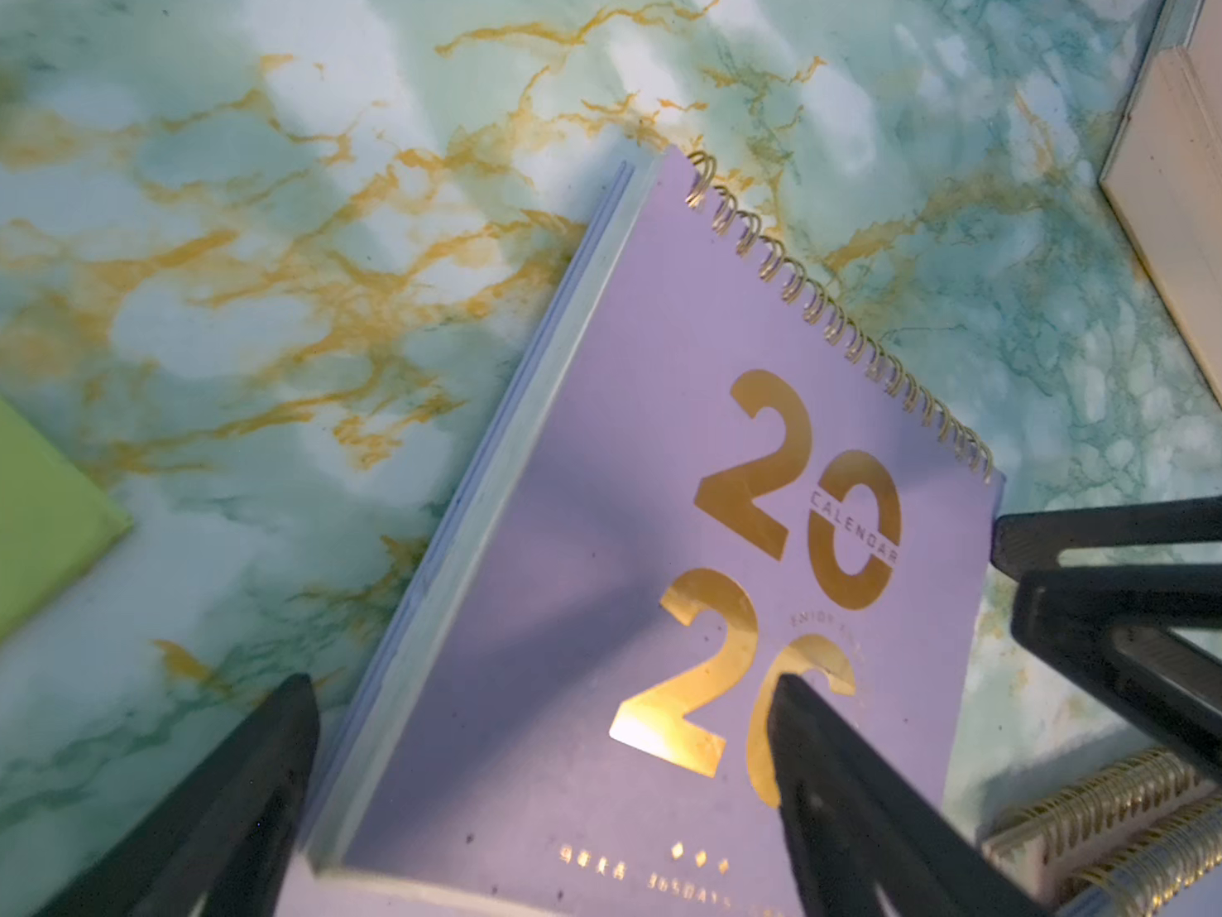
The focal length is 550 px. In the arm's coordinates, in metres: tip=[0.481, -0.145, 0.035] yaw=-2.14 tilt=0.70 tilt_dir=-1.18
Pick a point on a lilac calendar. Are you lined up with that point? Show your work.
Lilac calendar: at (611, 611)
Where the gripper would land if it went straight down: (514, 688)
Error right in the picture ~ 0.020 m
Error up in the picture ~ 0.011 m
Picture right, in the arm's axes = (cos(yaw), sin(yaw)) = (cos(-2.14), sin(-2.14)) = (-0.539, -0.842)
Picture up, in the arm's axes = (-sin(yaw), cos(yaw)) = (0.842, -0.539)
Move = error right * picture right + error up * picture up = 0.020 * (-0.539, -0.842) + 0.011 * (0.842, -0.539) = (-0.002, -0.023) m
Goal = tip + move = (0.481, -0.145) + (-0.002, -0.023) = (0.479, -0.168) m
Length of the move = sqrt((-0.002)**2 + (-0.023)**2) = 0.023 m
Lined up (within 0.02 m)? 0.023 >= 0.02, so no
